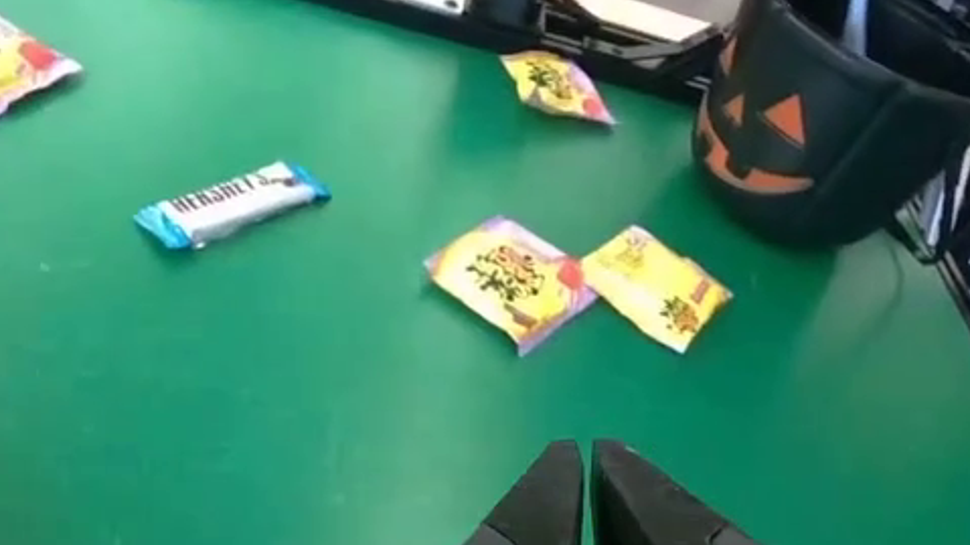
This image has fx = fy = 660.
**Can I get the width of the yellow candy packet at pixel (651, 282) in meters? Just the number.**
0.076

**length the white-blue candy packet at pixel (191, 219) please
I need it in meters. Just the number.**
0.090

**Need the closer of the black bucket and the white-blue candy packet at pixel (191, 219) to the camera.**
white-blue candy packet

